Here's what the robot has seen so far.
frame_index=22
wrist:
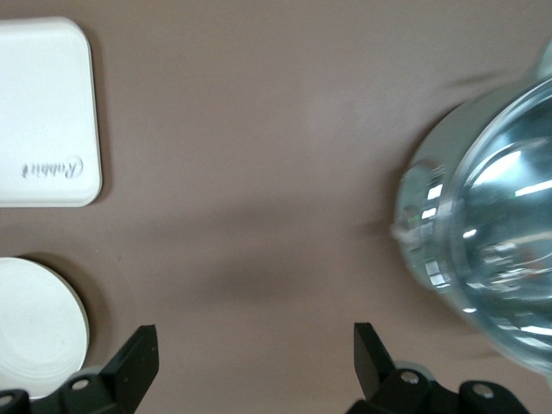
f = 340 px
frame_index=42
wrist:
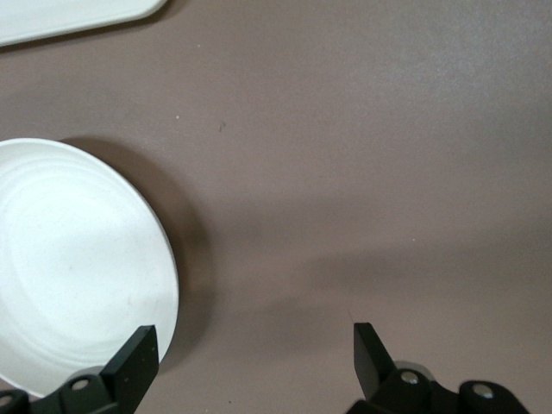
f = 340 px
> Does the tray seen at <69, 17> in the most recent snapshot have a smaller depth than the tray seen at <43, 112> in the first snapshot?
Yes
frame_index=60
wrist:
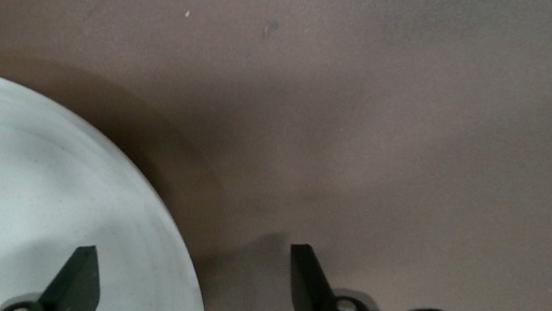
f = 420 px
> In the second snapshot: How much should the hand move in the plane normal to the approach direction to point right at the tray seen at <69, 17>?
Left: 13 cm and up: 18 cm
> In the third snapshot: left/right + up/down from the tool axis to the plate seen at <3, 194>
Left: 8 cm and up: 2 cm
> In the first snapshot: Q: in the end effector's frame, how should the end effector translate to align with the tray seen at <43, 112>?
Left: 28 cm and up: 15 cm
